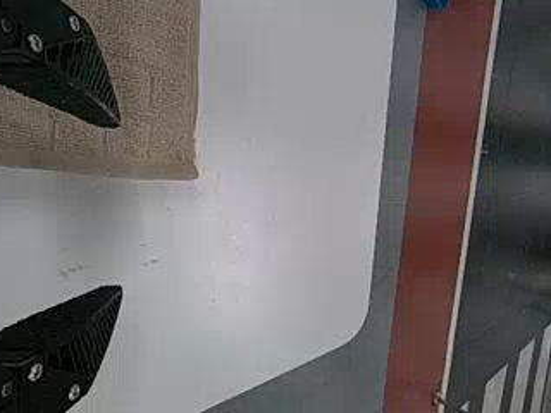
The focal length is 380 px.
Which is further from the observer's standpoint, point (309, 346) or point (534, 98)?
point (534, 98)

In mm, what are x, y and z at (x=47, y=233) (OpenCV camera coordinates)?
(-133, 16, 211)

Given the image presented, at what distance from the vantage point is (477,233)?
2.870 metres

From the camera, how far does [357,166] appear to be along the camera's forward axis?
392 mm

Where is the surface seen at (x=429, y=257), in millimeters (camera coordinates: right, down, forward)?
(962, 318, 2370)

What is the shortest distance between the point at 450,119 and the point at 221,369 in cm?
234.8

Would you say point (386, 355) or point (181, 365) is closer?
point (181, 365)

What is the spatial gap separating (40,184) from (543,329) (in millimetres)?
6029

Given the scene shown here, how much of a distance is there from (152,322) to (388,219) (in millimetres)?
1826

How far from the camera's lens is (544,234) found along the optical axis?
4195 millimetres

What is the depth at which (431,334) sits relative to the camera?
258.0cm

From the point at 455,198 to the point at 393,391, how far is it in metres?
1.291

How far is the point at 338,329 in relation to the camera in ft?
1.359

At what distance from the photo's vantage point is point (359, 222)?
408mm

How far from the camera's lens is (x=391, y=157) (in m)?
1.900

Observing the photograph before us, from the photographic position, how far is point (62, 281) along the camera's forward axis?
0.220 meters

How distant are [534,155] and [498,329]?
1.662 metres

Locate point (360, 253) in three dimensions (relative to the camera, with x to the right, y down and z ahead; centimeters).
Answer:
(9.4, 5.3, 42.0)

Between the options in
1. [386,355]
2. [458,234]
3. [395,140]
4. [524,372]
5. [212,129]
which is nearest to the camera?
[212,129]

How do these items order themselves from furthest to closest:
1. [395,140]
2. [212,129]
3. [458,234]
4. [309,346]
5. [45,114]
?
[458,234], [395,140], [309,346], [212,129], [45,114]

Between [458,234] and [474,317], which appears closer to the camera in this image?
[458,234]

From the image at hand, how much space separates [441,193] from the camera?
2348mm

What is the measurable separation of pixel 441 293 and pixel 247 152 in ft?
8.647
